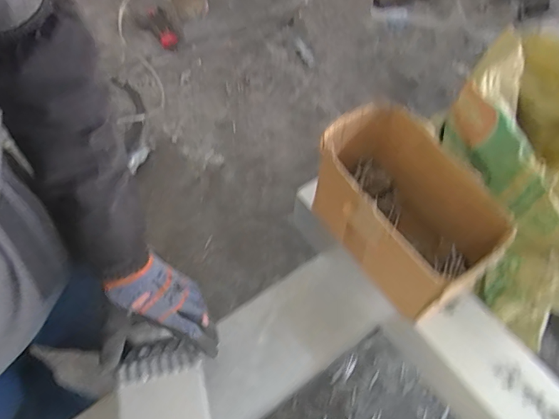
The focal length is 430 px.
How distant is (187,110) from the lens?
1.779 m

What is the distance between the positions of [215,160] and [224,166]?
49 millimetres

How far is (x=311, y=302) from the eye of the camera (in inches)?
26.76

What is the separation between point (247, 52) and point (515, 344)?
1696 mm

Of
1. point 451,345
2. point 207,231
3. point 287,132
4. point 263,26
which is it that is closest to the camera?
point 451,345

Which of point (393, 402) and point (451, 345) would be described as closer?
point (451, 345)

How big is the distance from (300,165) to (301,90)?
41.1 cm

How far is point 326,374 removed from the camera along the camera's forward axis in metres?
1.263

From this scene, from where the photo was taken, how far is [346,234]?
0.614m

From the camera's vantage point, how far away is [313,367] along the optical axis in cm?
65.3

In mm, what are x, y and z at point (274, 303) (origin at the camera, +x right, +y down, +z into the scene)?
(-9, 152, 693)

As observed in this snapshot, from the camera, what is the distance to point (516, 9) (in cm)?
214.1

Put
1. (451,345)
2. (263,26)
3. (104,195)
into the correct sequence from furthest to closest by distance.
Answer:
(263,26), (451,345), (104,195)

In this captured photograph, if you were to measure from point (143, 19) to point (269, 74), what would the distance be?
710 millimetres

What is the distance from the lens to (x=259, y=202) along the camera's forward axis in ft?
5.031

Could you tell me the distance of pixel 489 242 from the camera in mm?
544

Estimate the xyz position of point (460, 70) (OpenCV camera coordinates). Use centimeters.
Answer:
(82.3, -62.9, 193.3)

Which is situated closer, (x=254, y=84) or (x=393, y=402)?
(x=393, y=402)

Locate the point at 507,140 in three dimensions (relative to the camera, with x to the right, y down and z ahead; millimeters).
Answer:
(311, -95, 583)

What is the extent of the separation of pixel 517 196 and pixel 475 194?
85 mm

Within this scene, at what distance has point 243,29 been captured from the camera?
2.011m

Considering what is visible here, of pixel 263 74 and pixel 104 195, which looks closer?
pixel 104 195

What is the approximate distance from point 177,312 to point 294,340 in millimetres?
215
